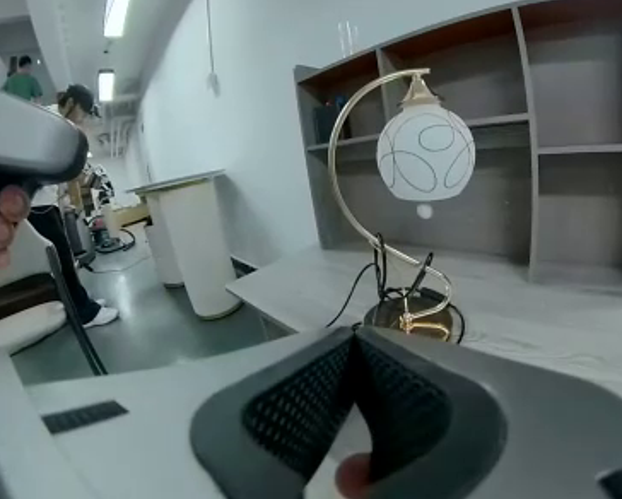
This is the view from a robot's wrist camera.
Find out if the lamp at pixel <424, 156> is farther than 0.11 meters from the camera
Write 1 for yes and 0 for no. 1
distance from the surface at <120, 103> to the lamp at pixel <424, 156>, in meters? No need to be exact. 5.49 meters.
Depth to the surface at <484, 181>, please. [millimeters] 493 millimeters.
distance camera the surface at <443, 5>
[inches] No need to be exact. 15 inches.
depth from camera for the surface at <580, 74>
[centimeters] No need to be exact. 25 centimeters.
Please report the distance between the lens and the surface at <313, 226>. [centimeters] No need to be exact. 107 centimeters.
